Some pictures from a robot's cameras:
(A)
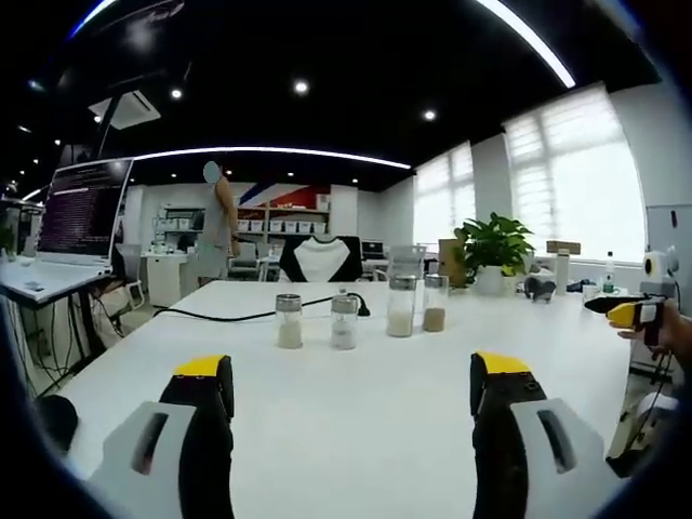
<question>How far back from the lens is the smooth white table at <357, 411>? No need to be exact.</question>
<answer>21 cm</answer>
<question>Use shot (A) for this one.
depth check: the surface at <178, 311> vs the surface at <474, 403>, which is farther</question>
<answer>the surface at <178, 311></answer>
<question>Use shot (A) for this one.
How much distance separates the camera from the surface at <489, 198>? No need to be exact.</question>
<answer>261 cm</answer>
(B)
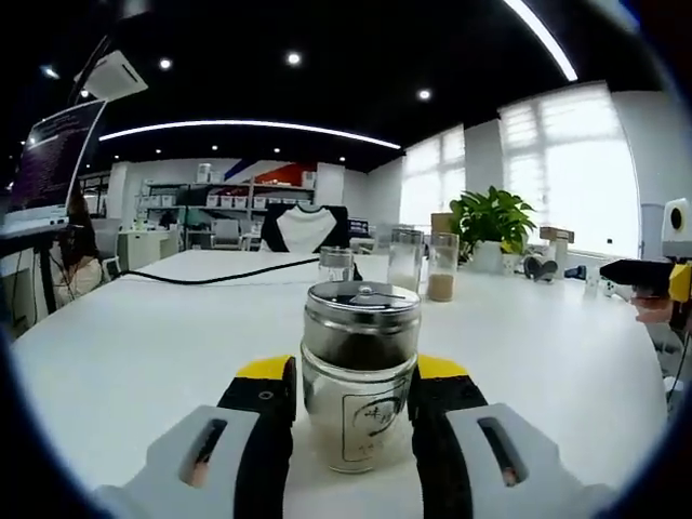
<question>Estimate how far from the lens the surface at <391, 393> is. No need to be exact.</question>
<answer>7 cm</answer>
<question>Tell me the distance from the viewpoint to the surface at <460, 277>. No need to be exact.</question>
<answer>69 cm</answer>
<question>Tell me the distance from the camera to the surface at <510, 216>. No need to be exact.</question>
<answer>72 cm</answer>
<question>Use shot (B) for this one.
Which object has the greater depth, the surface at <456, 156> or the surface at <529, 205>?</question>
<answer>the surface at <456, 156></answer>
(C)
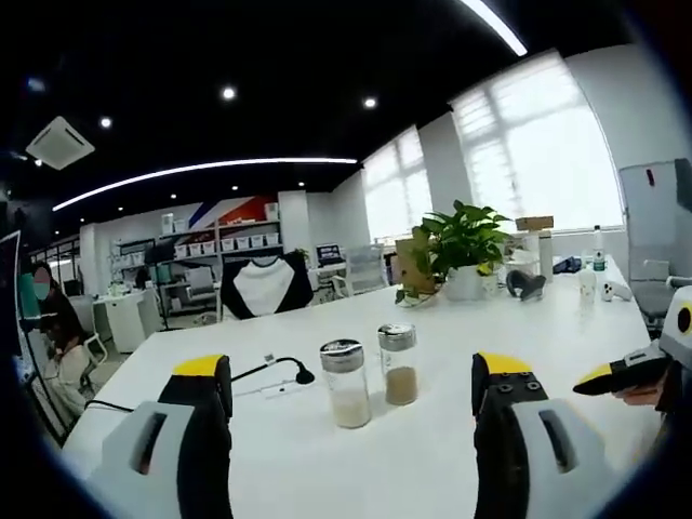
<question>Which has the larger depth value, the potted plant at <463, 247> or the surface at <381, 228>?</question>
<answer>the surface at <381, 228></answer>
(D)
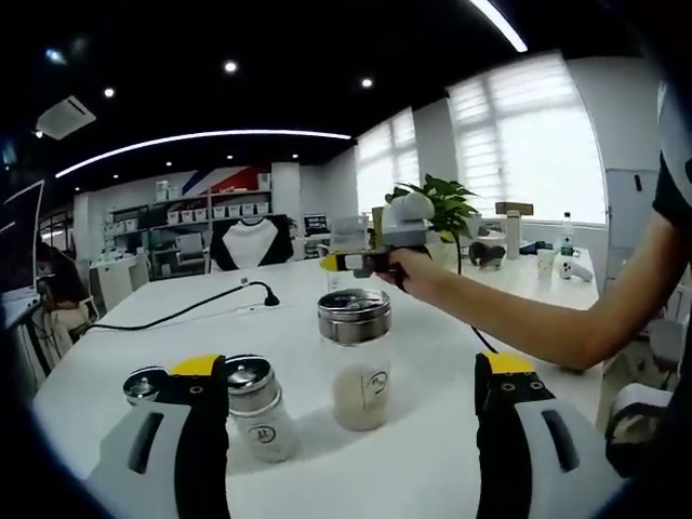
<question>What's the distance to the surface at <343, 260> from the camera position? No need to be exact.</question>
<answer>36 cm</answer>
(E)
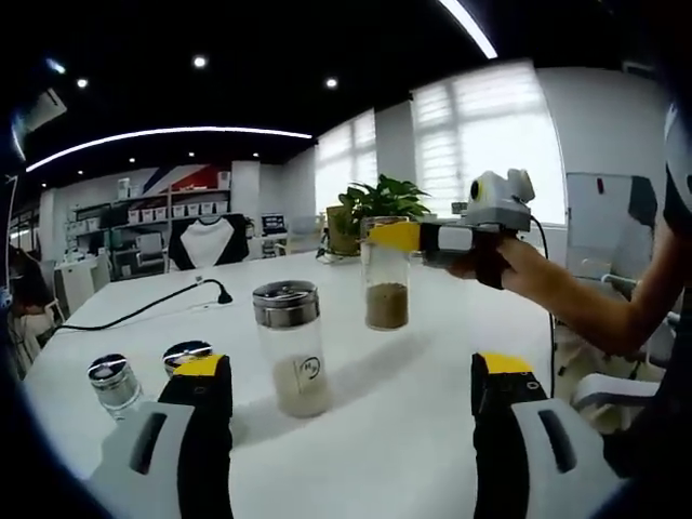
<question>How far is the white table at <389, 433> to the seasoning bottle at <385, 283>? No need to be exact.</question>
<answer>15 cm</answer>
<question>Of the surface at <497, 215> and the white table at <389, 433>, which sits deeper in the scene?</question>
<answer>the surface at <497, 215></answer>
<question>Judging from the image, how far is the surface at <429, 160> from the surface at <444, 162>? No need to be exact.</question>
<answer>21 cm</answer>
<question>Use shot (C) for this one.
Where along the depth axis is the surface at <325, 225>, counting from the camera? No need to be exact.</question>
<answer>555 cm</answer>
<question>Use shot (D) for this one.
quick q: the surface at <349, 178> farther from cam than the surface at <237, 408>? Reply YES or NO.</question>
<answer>YES</answer>
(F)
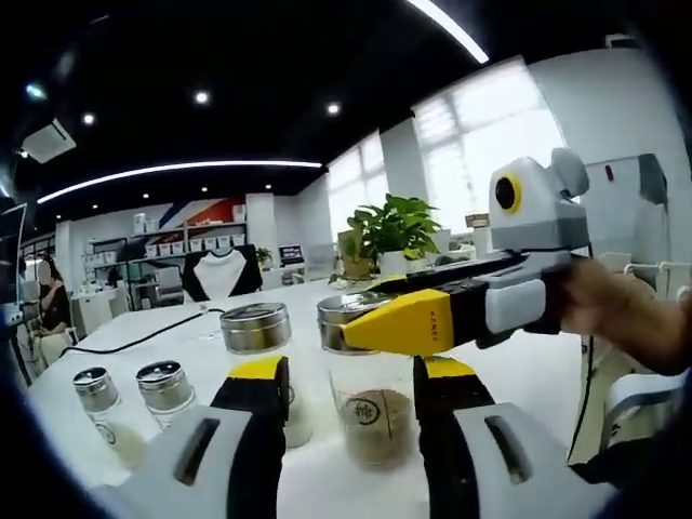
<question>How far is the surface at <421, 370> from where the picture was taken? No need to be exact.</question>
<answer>9 cm</answer>
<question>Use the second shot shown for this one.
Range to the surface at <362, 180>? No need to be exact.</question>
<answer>569 cm</answer>
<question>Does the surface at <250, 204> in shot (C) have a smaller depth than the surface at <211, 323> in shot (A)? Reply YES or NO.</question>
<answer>NO</answer>
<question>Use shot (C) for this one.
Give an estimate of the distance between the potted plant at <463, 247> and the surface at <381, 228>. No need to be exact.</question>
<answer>343 cm</answer>
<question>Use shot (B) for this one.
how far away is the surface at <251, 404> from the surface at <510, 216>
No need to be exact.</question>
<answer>95 cm</answer>
